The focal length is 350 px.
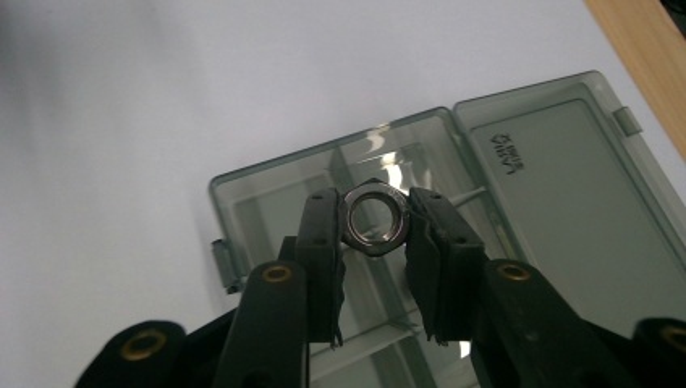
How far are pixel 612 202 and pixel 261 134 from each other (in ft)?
0.747

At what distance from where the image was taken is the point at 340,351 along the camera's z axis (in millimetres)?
188

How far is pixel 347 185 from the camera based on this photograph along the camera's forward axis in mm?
212

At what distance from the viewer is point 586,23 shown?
10.75 inches

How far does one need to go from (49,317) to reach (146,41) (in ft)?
0.555

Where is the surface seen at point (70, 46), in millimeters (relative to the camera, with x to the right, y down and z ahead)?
(-168, -91, 216)

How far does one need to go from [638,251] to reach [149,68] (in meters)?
0.327

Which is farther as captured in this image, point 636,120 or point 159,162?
point 636,120

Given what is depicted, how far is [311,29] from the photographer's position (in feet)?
0.790

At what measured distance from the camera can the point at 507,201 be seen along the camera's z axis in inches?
8.17

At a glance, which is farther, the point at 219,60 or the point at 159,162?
the point at 219,60

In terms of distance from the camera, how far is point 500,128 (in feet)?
0.716

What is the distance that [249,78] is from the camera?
22.6 cm

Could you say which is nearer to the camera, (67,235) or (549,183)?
(67,235)

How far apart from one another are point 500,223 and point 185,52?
21.8 cm

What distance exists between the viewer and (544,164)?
0.220 meters

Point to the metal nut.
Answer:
(372, 217)

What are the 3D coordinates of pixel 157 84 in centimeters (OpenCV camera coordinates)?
(-11.5, -6.8, 21.7)
